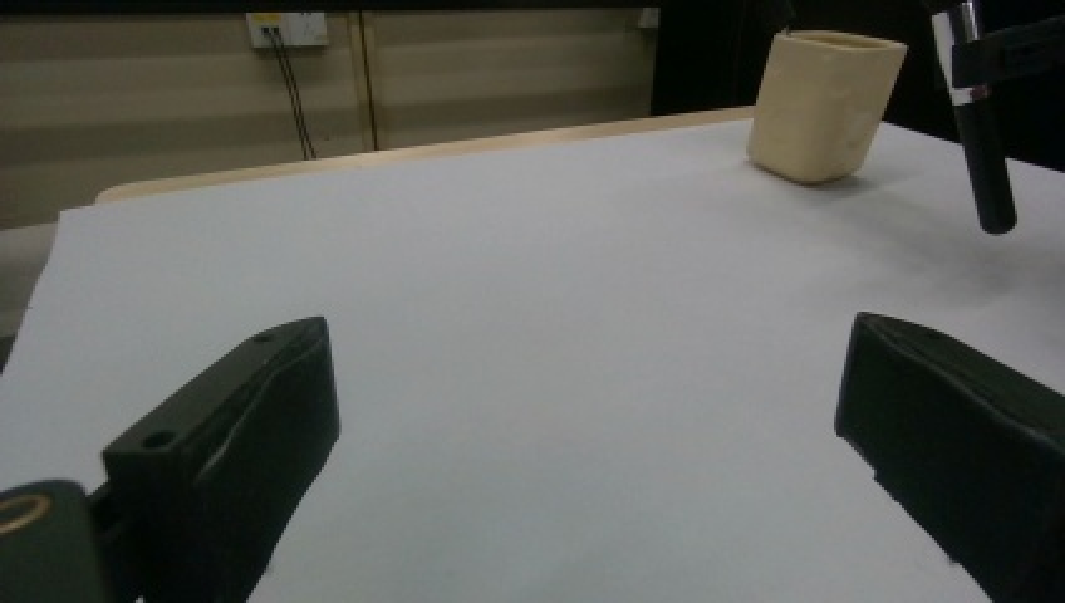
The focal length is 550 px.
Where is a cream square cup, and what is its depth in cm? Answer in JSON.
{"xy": [830, 74], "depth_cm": 41.3}
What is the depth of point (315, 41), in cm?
132.9
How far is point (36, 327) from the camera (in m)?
0.27
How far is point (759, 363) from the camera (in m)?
0.27
